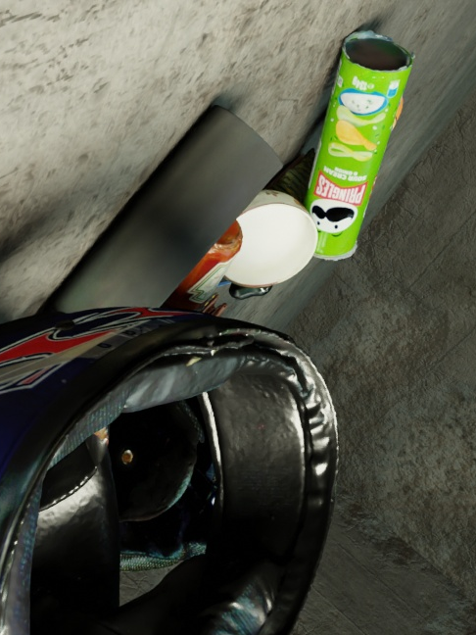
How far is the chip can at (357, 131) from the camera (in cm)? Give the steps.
Edge pixels: (382, 34), (327, 260)
Physical size across the line of sight ≈ 24.0 cm
Apparent size = √((382 - 327)² + (260 - 34)²) = 233 px
Focal length ≈ 900 px
Distance = focal length × physical size / apparent size = 900 × 24.0 / 233 = 92.7 cm
